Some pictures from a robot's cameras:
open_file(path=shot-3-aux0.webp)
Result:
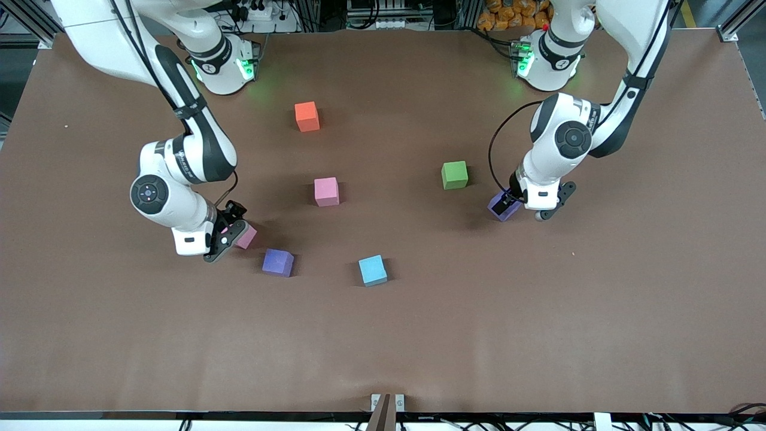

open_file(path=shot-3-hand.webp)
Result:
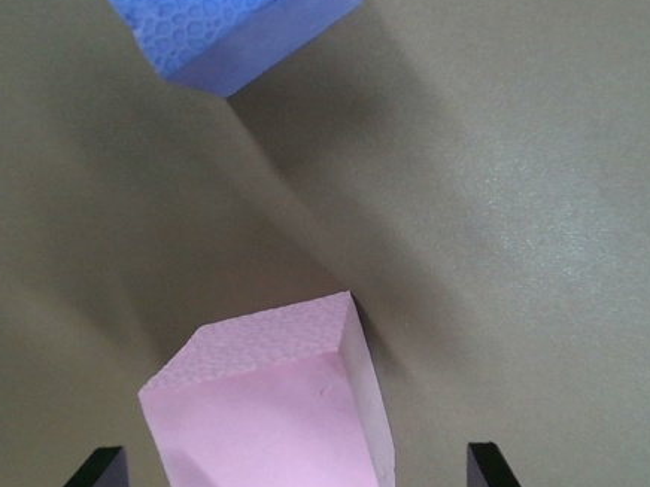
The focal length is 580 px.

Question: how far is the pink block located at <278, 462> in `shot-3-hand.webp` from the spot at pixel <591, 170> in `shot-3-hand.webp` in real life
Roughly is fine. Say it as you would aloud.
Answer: fourteen centimetres

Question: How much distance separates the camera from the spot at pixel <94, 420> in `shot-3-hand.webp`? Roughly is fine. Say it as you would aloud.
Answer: twenty-three centimetres

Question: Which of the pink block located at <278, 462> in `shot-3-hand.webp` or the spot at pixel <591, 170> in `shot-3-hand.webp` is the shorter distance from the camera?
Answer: the pink block located at <278, 462> in `shot-3-hand.webp`

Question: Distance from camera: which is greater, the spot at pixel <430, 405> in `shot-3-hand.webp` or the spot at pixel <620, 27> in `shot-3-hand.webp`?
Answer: the spot at pixel <430, 405> in `shot-3-hand.webp`

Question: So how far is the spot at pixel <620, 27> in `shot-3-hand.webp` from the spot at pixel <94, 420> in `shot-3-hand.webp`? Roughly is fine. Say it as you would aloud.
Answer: twenty-four centimetres

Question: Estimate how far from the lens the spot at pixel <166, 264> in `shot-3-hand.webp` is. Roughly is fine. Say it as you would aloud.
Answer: twenty-two centimetres

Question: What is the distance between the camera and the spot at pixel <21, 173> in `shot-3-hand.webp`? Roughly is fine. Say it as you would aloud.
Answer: twenty-two centimetres

